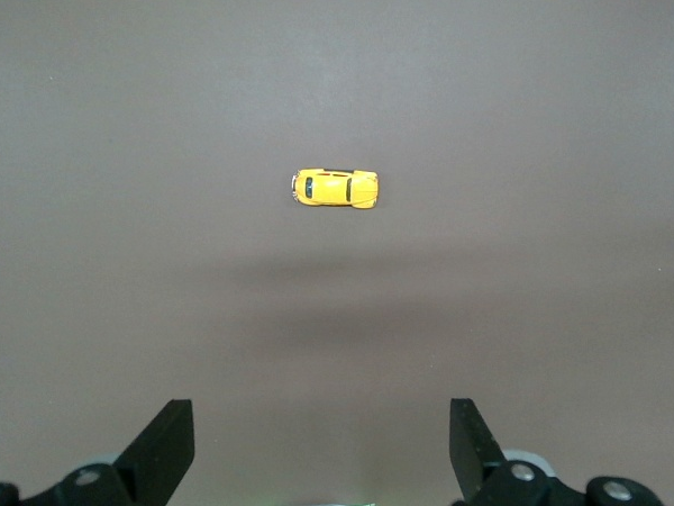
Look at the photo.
fingertip centering move for the yellow beetle car (inches; count right and down as positive): [-1.3, -3.8]
forward gap from the fingertips along the tool axis to the yellow beetle car (inches): 15.2
